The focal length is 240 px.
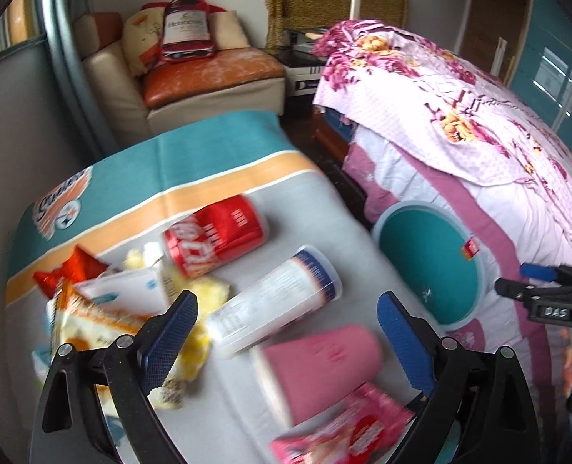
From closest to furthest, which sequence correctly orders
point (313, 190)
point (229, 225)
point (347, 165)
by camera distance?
point (229, 225) < point (313, 190) < point (347, 165)

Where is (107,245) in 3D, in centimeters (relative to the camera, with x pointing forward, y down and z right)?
(24.7, 1.8, -23.7)

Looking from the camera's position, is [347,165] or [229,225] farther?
[347,165]

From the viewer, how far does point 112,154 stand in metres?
0.721

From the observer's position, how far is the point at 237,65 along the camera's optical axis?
83.9 centimetres

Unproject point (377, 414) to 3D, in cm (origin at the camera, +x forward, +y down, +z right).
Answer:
(14.7, 15.8, 7.9)

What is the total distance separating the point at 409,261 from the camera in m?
0.490

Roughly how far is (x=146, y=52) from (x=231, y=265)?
1213mm

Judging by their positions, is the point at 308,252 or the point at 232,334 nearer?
the point at 232,334

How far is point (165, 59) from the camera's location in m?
0.794

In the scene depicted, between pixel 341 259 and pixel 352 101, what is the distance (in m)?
0.501

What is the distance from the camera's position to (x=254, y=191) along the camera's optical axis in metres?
0.303

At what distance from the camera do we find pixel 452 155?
357 millimetres

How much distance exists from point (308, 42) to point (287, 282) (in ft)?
6.188

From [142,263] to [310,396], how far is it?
0.210 m

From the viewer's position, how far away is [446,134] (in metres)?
0.360

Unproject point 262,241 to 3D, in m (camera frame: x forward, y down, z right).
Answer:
(0.235, 0.009, -0.024)

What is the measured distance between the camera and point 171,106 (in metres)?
0.783

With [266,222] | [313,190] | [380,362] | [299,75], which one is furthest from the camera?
[299,75]

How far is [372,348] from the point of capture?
0.153 metres

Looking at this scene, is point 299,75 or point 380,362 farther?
point 299,75

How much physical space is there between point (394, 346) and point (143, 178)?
0.375 metres
